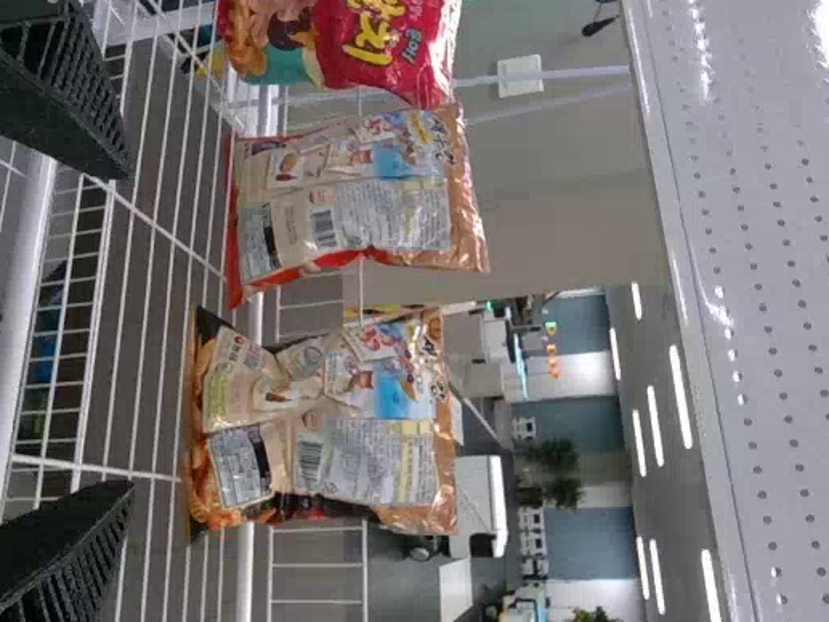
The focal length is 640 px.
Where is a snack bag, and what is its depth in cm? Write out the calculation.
Pixel: (377, 186)
Endpoints: (229, 222), (470, 186)
Size in pixels = sqrt((470 - 229)**2 + (222 - 186)**2) = 244 px
Real size ~ 19.8 cm
Depth = focal length * real size / size in pixels = 640 * 19.8 / 244 = 51.9 cm
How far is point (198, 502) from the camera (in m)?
0.420
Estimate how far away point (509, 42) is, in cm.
176.3
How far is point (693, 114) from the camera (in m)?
0.506
